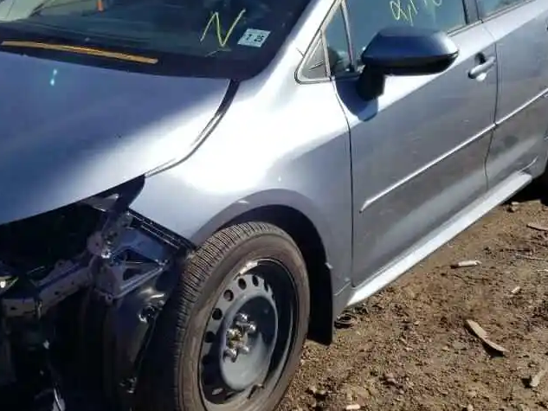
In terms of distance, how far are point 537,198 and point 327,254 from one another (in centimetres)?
260

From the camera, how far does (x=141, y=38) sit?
320cm

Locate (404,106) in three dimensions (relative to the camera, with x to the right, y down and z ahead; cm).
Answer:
(50, -38, 333)

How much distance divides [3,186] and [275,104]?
95 centimetres

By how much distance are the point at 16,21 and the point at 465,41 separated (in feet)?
6.42

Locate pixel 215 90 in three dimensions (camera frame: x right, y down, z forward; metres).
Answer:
(-0.19, -0.38, 2.79)

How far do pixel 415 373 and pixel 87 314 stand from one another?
1478 mm

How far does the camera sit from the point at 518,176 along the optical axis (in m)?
4.55

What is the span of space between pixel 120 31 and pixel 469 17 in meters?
1.60

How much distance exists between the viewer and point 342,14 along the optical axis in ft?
10.4

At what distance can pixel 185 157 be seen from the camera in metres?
2.55

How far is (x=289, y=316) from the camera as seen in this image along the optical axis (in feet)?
9.74

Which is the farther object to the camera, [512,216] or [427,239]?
[512,216]

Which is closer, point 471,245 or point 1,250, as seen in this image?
point 1,250

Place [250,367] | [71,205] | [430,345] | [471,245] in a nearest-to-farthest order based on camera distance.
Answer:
[71,205], [250,367], [430,345], [471,245]

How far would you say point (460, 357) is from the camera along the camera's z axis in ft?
11.6

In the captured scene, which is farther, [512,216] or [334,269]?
[512,216]

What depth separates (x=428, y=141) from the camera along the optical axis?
352cm

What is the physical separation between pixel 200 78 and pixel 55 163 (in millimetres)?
670

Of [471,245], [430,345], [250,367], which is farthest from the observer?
[471,245]

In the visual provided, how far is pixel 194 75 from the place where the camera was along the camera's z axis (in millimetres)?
2889

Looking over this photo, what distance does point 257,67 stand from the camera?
2.90 meters

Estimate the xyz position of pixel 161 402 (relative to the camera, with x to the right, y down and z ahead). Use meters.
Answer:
(-0.33, 0.57, 2.53)
